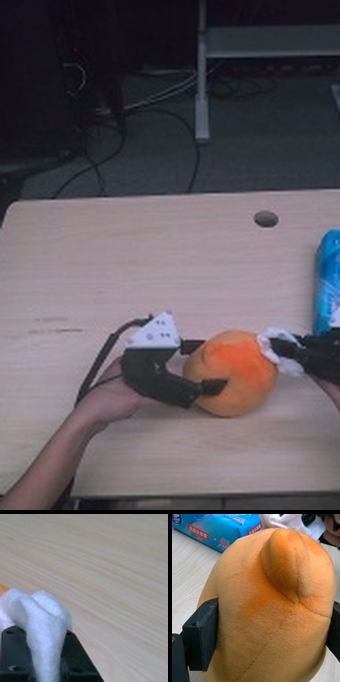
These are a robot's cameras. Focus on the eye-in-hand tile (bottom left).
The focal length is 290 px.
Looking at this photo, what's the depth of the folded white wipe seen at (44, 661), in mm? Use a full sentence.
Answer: Along the camera's viewing axis, the folded white wipe seen at (44, 661) is 83 mm out.
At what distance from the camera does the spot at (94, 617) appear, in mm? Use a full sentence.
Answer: Looking through the camera, the spot at (94, 617) is about 284 mm away.
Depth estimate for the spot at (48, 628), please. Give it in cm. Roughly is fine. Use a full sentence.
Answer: From the lens, the spot at (48, 628) is about 9 cm away.
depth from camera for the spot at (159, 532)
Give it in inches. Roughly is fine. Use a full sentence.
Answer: The estimated depth of the spot at (159, 532) from the camera is 16 in.
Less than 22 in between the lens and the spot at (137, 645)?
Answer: yes
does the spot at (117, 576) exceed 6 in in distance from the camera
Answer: yes
